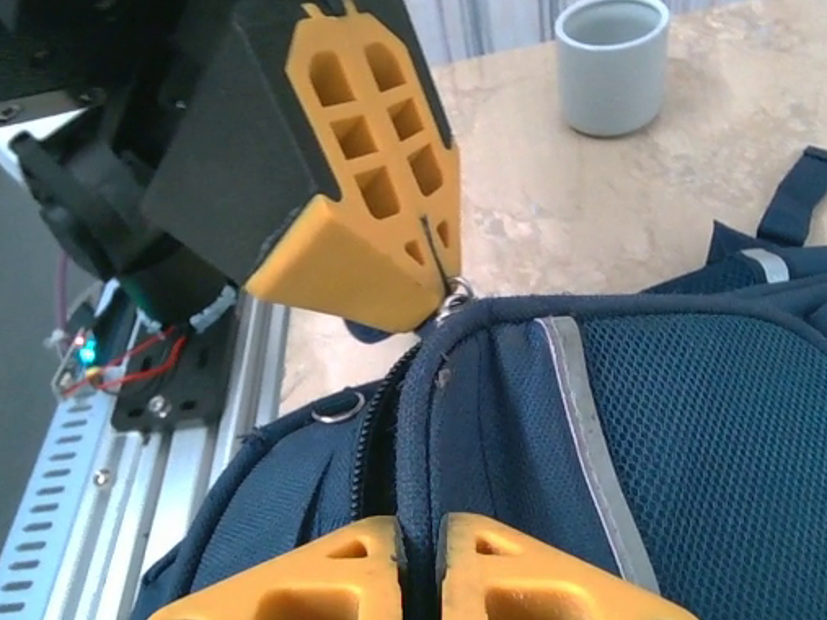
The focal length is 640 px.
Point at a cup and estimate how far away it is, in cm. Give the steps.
Location: (627, 46)
Edges: (558, 64), (666, 64)
Apparent span = 666 - 558 = 108 px
Actual span: about 7.3 cm
Depth = focal length * actual span / apparent span = 640 * 7.3 / 108 = 43.3 cm
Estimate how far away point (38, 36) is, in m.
0.106
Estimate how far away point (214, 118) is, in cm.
10.8
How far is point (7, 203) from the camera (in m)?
0.597
